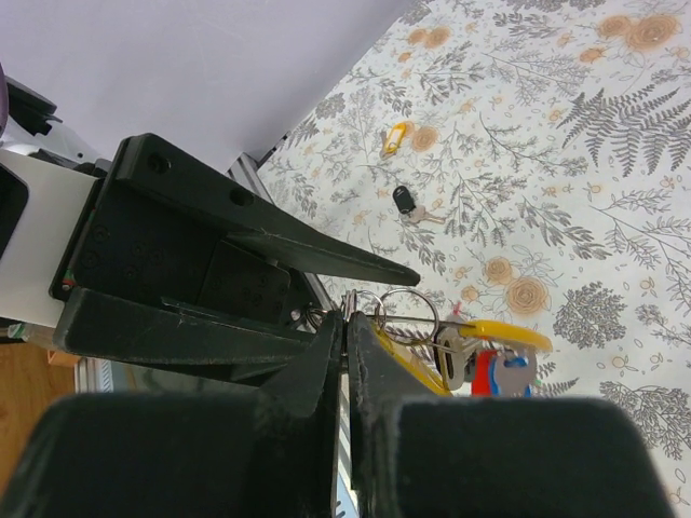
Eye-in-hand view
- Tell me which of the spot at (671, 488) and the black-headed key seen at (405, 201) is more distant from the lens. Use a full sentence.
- In terms of distance to the camera, between the spot at (671, 488) and the black-headed key seen at (405, 201) the larger belongs to the black-headed key seen at (405, 201).
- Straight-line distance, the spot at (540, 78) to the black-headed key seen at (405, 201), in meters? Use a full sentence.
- The spot at (540, 78) and the black-headed key seen at (405, 201) are 0.215 meters apart.
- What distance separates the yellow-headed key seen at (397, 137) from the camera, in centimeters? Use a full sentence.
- The distance from the camera to the yellow-headed key seen at (397, 137) is 59.5 centimeters.
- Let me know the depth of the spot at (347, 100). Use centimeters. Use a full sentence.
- The z-distance from the camera to the spot at (347, 100) is 69.2 centimeters.
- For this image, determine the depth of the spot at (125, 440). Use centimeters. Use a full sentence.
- The estimated depth of the spot at (125, 440) from the camera is 3.2 centimeters.
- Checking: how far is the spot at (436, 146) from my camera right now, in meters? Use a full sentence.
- Looking through the camera, the spot at (436, 146) is about 0.551 meters away.
